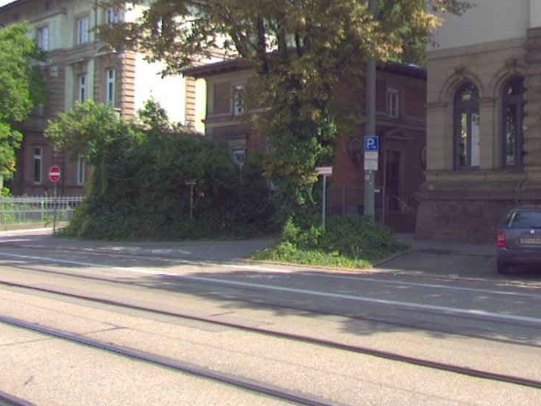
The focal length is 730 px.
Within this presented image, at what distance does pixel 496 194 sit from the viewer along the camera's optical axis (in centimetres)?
2231

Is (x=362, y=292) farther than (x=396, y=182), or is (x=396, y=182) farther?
(x=396, y=182)

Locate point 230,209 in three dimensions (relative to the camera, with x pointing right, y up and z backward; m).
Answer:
(-1.36, -0.24, -27.87)

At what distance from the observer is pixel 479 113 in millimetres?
23100

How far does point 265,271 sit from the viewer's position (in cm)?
1578

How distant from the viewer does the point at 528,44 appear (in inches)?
814

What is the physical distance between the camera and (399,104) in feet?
107

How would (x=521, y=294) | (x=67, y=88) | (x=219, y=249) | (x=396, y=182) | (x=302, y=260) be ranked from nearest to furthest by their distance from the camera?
1. (x=521, y=294)
2. (x=302, y=260)
3. (x=219, y=249)
4. (x=396, y=182)
5. (x=67, y=88)

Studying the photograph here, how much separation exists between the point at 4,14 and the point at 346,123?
1473 inches

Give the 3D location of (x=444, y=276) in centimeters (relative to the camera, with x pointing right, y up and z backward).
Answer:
(362, -150, -1490)

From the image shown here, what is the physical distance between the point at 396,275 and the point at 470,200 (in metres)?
9.22

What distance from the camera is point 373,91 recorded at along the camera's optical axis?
103ft

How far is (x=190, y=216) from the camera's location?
27638 mm

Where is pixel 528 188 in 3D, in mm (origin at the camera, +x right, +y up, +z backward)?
(7568, 409, -20555)

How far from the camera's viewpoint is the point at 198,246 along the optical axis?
24030 millimetres

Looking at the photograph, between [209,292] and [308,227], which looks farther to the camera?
[308,227]

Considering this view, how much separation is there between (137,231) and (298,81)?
10.1 metres

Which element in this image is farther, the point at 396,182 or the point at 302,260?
the point at 396,182

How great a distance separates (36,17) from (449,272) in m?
37.6

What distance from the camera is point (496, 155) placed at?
74.8 feet

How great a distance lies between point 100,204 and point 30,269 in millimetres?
14014

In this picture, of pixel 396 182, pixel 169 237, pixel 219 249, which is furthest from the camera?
pixel 396 182

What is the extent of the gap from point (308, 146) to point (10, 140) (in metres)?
29.9
